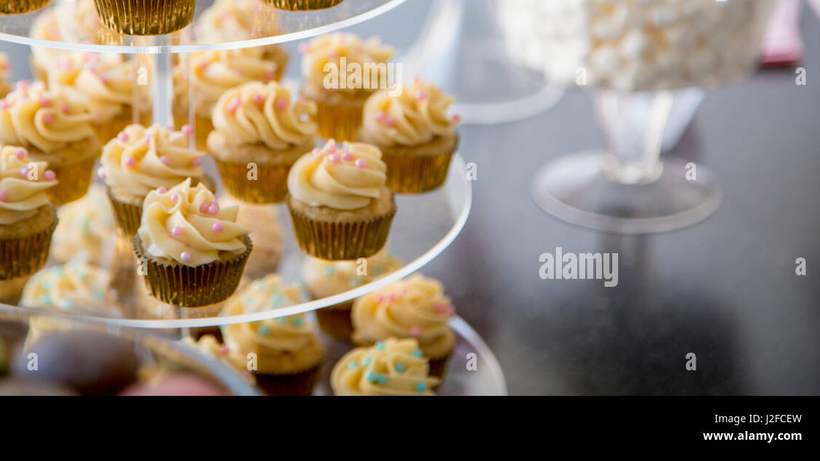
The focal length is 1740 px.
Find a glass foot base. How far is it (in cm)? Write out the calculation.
Pixel: (625, 202)
Endpoints: (531, 189), (720, 200)
Apparent span = sqrt((720 - 531)^2 + (200 - 189)^2) = 189 px
Physical span ≈ 9.4 cm
Depth = focal length * physical span / apparent span = 1740 * 9.4 / 189 = 86.5 cm
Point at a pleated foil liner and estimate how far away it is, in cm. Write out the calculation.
Pixel: (192, 278)
Endpoints: (145, 278), (240, 277)
Apparent span = sqrt((240 - 145)^2 + (278 - 277)^2) = 95 px
Physical span ≈ 3.8 cm
Depth = focal length * physical span / apparent span = 1740 * 3.8 / 95 = 69.6 cm
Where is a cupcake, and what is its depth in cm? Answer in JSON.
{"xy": [1, 213], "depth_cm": 70.8}
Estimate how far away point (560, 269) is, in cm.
80.7
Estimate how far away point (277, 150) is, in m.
0.777
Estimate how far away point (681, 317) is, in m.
0.773
